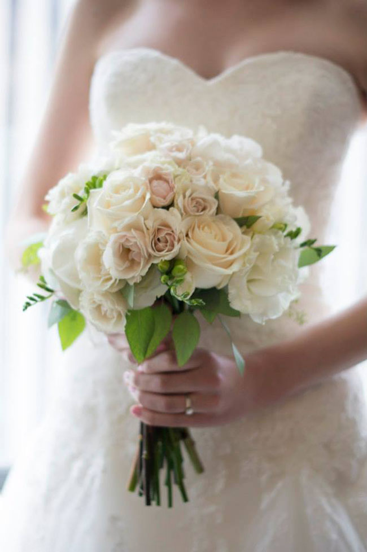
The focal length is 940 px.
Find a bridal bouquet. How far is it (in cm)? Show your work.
Location: (171, 254)
Edge pixels: (129, 489), (202, 127)
Size in the image = sqrt((202 - 129)^2 + (489 - 127)^2) = 369 px
Actual size: about 33.0 cm
Depth = focal length * actual size / size in the image = 940 * 33.0 / 369 = 84.1 cm
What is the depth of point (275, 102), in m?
1.050
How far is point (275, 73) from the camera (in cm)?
106.4
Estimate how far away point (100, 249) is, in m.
0.821
